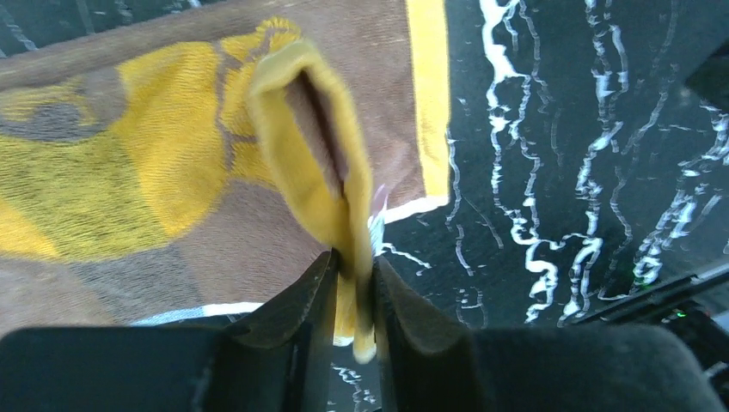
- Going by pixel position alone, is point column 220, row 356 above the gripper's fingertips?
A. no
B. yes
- A. no
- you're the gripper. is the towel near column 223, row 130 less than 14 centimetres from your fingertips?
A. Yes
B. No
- A. Yes
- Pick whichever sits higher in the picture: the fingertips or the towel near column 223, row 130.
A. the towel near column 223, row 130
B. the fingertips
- A. the towel near column 223, row 130
